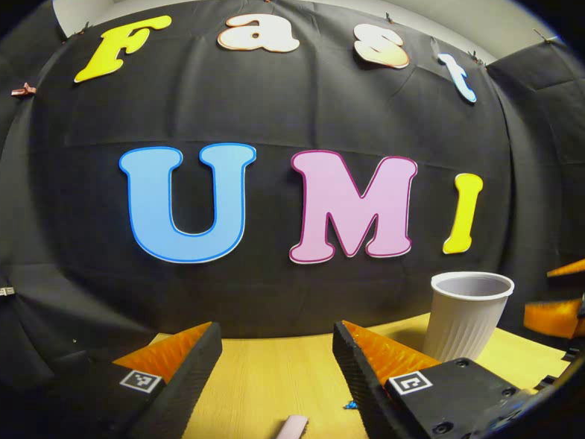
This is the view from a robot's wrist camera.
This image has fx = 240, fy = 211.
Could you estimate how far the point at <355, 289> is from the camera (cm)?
~61.4 centimetres
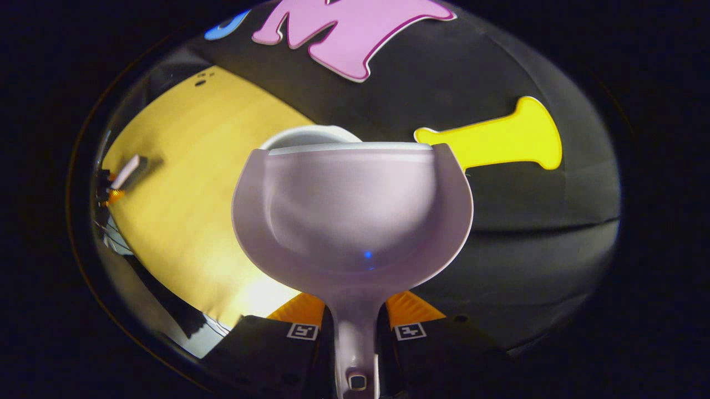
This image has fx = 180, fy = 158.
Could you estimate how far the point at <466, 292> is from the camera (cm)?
~49.7 centimetres
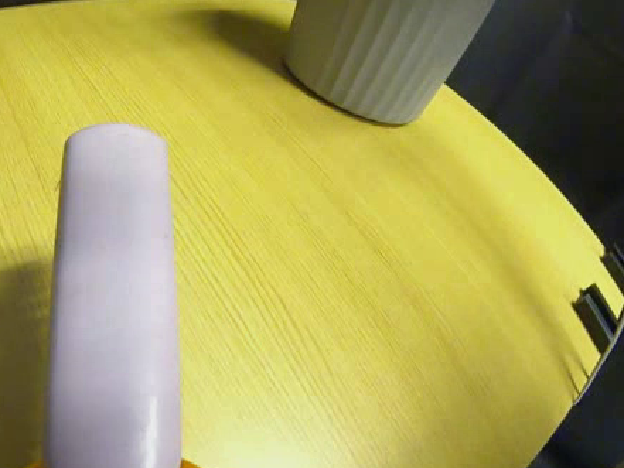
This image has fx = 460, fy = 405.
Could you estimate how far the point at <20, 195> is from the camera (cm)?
~23.6 centimetres
